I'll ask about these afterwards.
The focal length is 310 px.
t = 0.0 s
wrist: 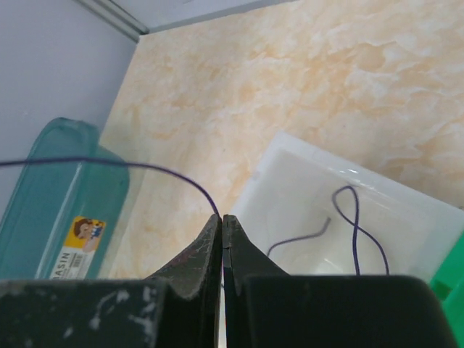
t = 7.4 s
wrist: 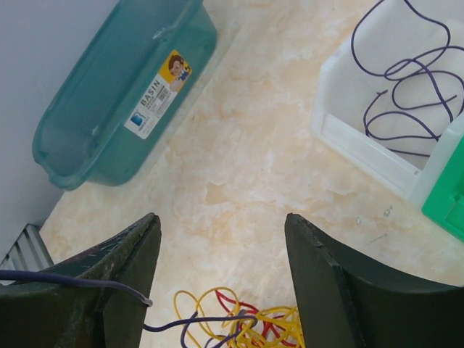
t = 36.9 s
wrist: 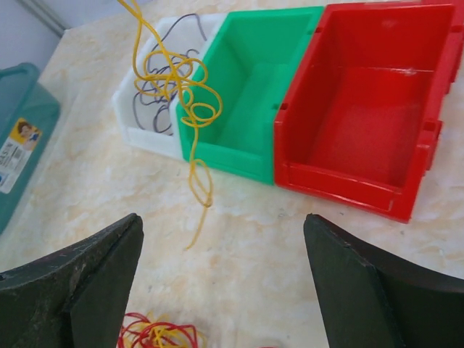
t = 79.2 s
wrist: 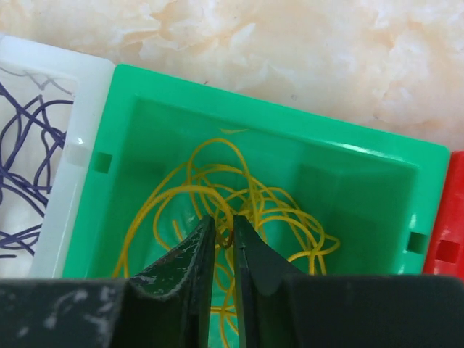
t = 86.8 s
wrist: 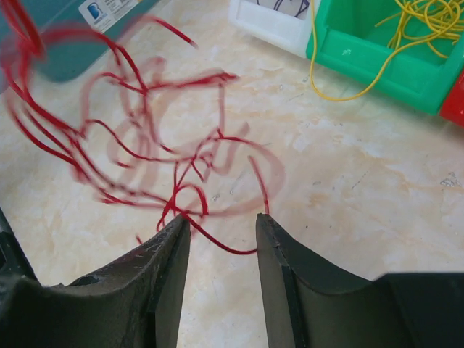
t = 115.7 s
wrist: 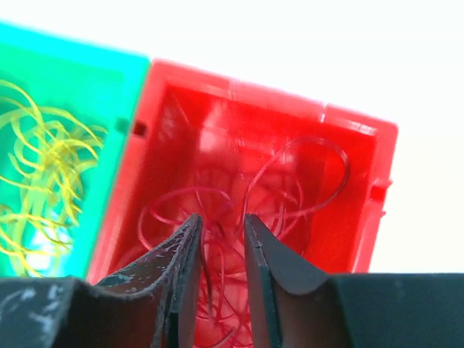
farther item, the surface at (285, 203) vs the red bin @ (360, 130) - the surface at (285, 203)
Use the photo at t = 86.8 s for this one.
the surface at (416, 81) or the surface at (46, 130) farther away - the surface at (46, 130)
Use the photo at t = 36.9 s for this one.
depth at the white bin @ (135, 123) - 428 millimetres
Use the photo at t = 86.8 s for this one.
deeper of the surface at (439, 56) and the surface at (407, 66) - the surface at (439, 56)
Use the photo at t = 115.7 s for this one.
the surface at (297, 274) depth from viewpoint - 77 millimetres
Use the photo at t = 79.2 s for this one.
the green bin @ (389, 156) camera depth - 107 millimetres
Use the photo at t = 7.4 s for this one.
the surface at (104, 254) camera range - 92 millimetres
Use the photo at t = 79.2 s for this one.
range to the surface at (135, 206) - 129 millimetres
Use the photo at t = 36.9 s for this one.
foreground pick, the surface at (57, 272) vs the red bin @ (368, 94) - the surface at (57, 272)
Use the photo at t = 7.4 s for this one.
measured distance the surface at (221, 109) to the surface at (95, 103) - 287 millimetres
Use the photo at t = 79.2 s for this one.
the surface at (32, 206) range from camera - 180 millimetres
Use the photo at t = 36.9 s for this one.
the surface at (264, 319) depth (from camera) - 285 millimetres
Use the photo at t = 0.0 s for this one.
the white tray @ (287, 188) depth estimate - 230 millimetres
